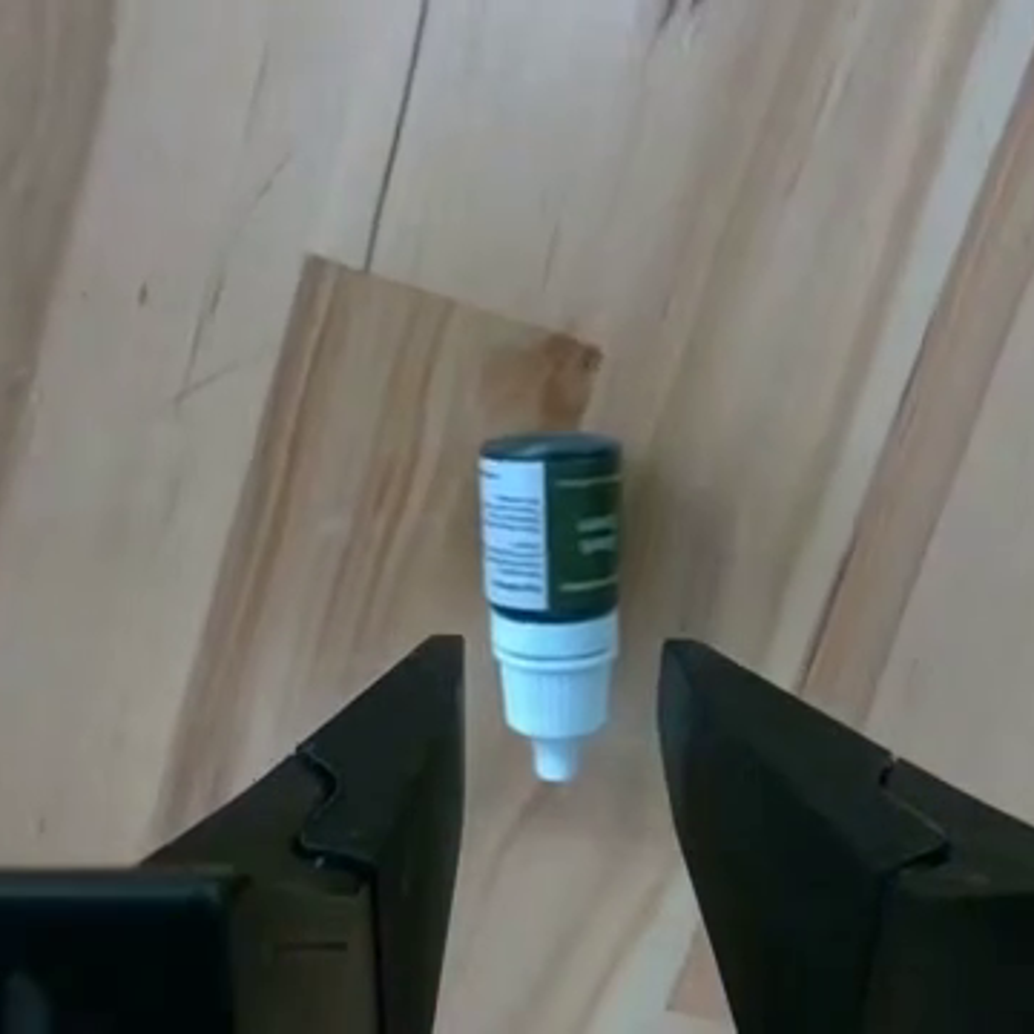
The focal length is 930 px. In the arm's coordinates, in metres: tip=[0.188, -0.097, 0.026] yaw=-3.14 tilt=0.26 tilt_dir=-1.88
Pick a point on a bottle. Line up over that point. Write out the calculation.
Bottle: at (547, 472)
Going straight down, the gripper lands at: (565, 666)
Error right in the picture ~ -0.003 m
Error up in the picture ~ 0.025 m
Picture right, in the arm's axes = (cos(yaw), sin(yaw)) = (cos(-3.14), sin(-3.14)) = (-1.000, -0.002)
Picture up, in the arm's axes = (-sin(yaw), cos(yaw)) = (0.002, -1.000)
Move = error right * picture right + error up * picture up = -0.003 * (-1.000, -0.002) + 0.025 * (0.002, -1.000) = (0.003, -0.025) m
New position = tip + move = (0.188, -0.097) + (0.003, -0.025) = (0.191, -0.122) m
Length of the move = sqrt(0.003**2 + (-0.025)**2) = 0.025 m
Lined up before the move (within 0.02 m)? 0.025 >= 0.02, so no
